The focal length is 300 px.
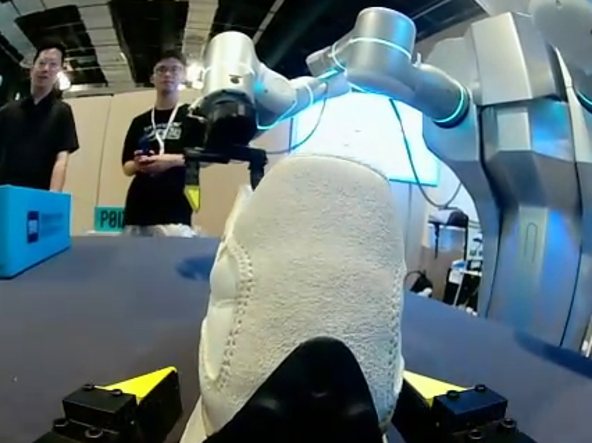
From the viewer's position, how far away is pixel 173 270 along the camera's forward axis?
476mm

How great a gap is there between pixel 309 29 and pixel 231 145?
4887mm

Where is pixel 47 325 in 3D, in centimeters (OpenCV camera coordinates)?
(-22.6, 8.5, 18.3)

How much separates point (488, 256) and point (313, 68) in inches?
29.49

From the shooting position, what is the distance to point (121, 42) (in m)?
3.962

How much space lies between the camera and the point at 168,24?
401.7cm

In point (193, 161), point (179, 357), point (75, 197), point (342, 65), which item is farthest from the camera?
point (75, 197)

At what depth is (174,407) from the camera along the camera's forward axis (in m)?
0.087

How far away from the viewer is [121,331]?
21.0 centimetres

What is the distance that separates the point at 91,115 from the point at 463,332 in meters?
2.847

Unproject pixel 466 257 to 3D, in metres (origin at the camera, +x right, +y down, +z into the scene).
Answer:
(1.515, 0.274, 2.288)

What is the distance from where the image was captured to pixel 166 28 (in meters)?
4.089

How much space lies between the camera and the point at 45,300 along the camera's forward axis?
23.5 cm

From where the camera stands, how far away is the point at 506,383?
6.29 inches

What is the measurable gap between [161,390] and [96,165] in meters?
2.597

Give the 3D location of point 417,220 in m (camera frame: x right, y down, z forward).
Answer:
(1.276, -0.042, 2.913)

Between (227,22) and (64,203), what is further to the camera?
(227,22)

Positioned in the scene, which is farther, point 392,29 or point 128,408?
point 392,29

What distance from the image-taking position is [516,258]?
0.524 m

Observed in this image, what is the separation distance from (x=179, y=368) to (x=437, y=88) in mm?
664

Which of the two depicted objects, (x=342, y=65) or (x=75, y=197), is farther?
(x=75, y=197)

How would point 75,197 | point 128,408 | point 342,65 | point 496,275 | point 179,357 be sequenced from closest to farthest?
point 128,408 < point 179,357 < point 496,275 < point 342,65 < point 75,197

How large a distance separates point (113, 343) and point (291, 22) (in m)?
5.331
